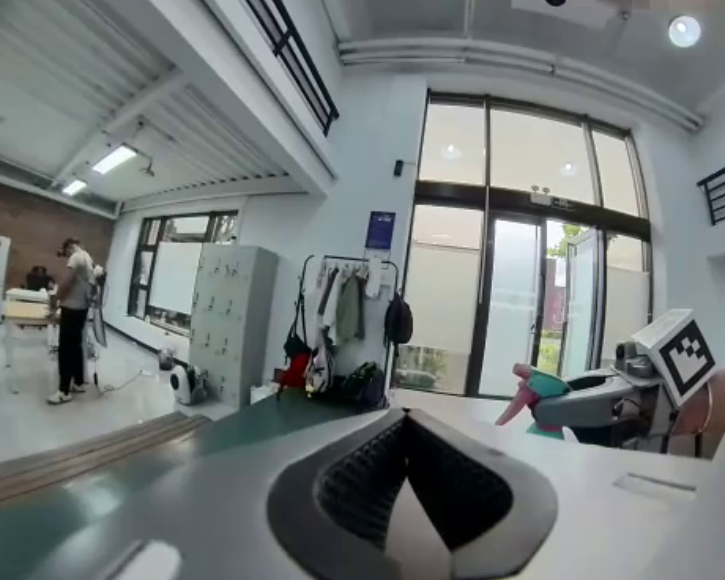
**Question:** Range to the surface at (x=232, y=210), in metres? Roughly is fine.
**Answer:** Around 3.5 metres

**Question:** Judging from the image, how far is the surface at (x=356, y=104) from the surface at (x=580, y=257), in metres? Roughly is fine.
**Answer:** Around 3.8 metres

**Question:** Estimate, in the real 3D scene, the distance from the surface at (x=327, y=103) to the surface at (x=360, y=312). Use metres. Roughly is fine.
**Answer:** Around 2.7 metres

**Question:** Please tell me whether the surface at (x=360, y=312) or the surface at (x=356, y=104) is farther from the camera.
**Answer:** The surface at (x=356, y=104)

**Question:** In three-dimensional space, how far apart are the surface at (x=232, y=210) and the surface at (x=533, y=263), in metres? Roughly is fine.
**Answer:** Around 4.3 metres

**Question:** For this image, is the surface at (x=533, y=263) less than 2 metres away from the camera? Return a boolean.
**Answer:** False

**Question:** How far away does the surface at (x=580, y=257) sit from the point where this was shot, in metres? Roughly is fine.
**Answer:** Around 2.4 metres

